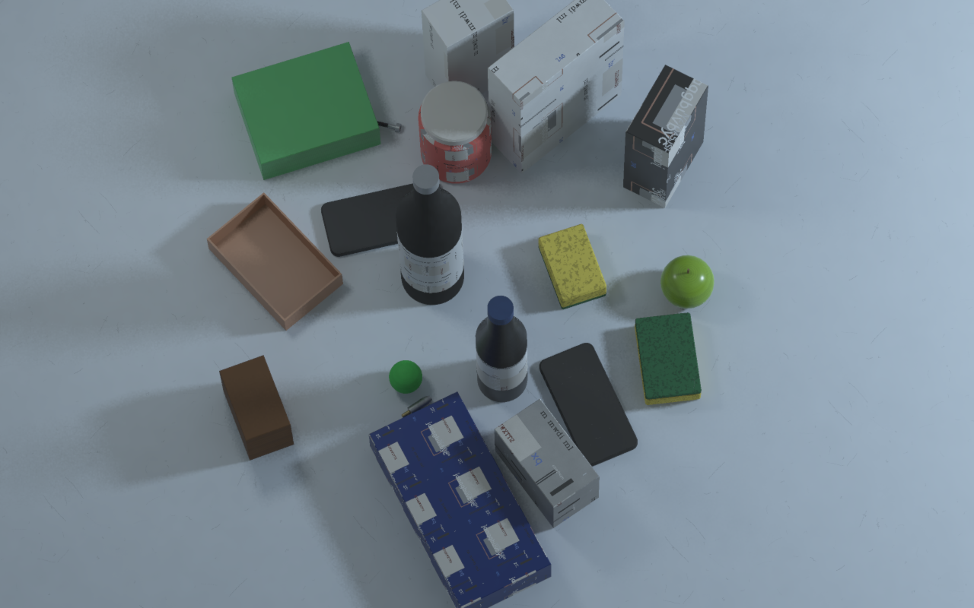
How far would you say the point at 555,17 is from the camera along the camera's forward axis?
4.741m

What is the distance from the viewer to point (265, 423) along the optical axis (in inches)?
185.37

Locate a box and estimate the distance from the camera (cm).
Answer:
[665, 136], 473.2 cm

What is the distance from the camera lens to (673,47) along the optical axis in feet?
16.263

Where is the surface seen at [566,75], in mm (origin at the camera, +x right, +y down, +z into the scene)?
(93, -268, 4742)

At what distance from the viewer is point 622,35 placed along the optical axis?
4.771 m

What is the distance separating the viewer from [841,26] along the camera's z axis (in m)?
4.964

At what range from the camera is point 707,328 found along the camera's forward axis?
15.816 feet

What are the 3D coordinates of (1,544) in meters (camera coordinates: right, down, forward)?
(-0.568, 0.282, 4.733)

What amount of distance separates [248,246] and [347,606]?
0.470m

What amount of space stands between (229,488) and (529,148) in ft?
1.789

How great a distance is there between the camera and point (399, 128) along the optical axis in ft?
16.113

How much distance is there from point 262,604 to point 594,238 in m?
0.603

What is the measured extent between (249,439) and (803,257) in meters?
0.707

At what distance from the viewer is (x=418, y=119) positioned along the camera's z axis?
4810 mm
